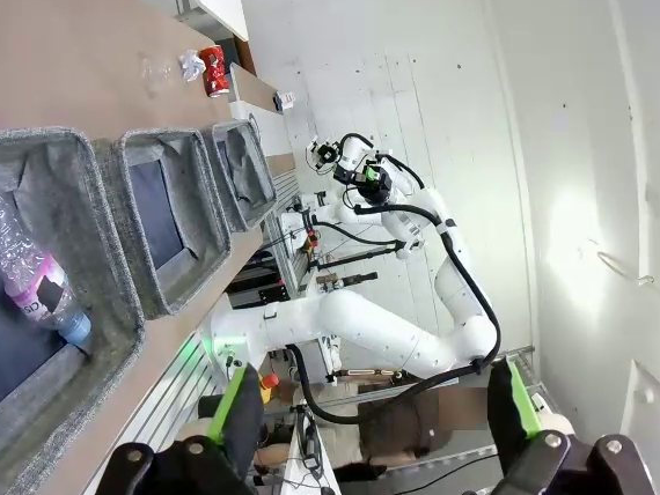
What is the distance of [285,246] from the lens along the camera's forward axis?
6.891 ft

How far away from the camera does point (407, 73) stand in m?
3.371

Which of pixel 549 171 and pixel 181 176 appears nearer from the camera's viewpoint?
pixel 181 176

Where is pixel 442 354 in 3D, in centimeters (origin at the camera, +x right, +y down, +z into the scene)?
(25.7, 24.4, 91.5)

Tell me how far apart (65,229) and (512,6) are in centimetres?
354.6

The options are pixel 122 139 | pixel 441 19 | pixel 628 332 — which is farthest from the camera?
pixel 441 19

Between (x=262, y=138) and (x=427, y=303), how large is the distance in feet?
7.623

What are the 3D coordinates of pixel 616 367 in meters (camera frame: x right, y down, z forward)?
(1.940, 0.802, 2.304)

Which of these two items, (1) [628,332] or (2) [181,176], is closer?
(2) [181,176]

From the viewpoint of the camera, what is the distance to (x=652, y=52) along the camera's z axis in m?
1.496

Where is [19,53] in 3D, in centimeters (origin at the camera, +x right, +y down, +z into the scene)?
(-34.0, -21.3, 33.2)

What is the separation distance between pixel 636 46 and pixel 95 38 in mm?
2357

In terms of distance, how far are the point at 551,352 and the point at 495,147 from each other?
1916 millimetres

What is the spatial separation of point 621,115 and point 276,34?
2.819 m

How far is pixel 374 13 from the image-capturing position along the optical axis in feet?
10.683

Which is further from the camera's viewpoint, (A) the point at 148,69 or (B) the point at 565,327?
(B) the point at 565,327

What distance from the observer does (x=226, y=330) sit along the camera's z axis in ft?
3.317

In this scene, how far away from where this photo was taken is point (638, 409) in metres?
2.049

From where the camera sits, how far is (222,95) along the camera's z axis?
106.5cm

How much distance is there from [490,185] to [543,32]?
4.788ft

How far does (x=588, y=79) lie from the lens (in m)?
2.135

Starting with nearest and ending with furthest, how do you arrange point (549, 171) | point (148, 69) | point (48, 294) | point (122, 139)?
point (48, 294), point (122, 139), point (148, 69), point (549, 171)

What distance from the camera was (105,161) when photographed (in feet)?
1.320
